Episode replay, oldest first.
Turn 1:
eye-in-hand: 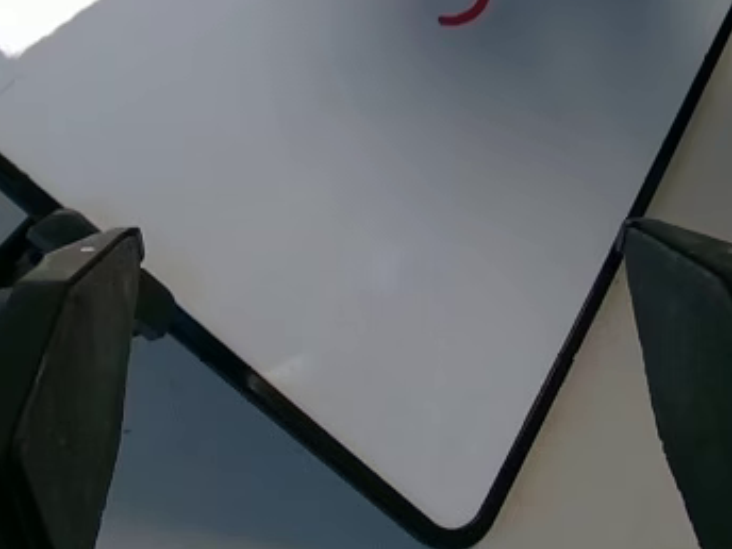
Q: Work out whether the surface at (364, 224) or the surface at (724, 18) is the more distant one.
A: the surface at (724, 18)
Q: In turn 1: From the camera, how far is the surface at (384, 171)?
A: 0.125 m
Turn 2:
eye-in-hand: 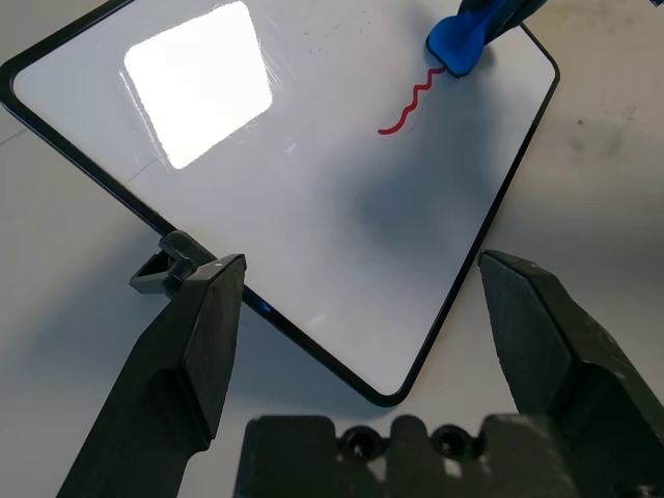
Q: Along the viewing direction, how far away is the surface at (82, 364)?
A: 0.171 m
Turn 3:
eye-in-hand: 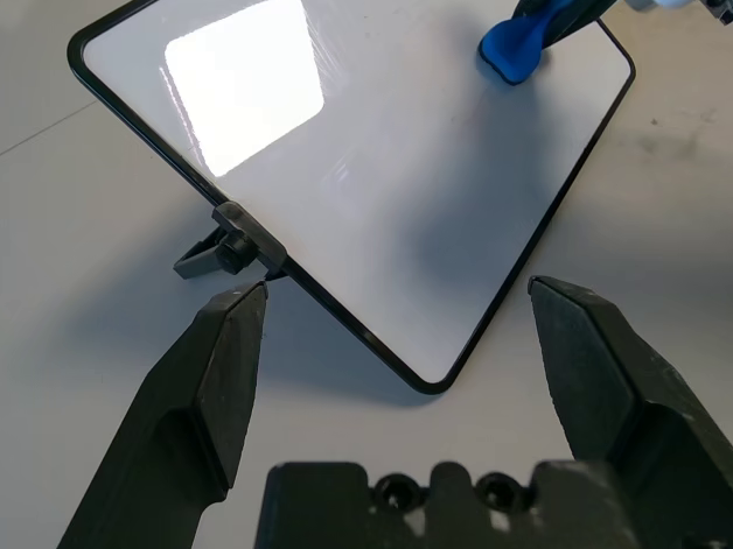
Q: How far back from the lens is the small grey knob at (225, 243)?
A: 0.102 m
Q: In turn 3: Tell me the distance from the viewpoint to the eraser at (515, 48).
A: 0.156 m
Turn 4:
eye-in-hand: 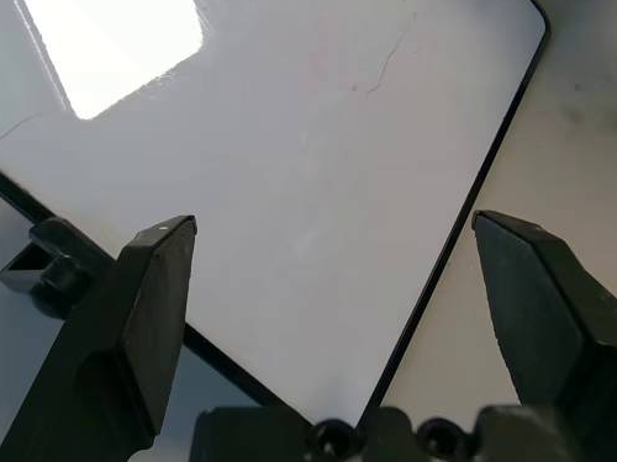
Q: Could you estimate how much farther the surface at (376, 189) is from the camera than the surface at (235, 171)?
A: 0.021 m
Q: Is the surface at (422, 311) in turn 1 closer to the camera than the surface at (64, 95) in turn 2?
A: no
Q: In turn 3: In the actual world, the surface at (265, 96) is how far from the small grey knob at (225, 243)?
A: 0.041 m
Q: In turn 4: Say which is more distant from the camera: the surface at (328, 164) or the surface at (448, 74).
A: the surface at (448, 74)
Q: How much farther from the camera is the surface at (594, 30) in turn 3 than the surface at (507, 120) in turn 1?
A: 0.052 m
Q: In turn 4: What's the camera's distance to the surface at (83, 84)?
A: 0.087 m
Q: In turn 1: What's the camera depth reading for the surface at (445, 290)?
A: 0.127 m
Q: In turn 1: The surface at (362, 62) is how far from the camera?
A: 0.127 m
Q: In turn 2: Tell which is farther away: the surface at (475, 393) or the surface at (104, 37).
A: the surface at (475, 393)
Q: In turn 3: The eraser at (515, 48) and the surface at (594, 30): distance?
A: 0.063 m
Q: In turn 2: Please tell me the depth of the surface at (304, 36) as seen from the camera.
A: 0.124 m
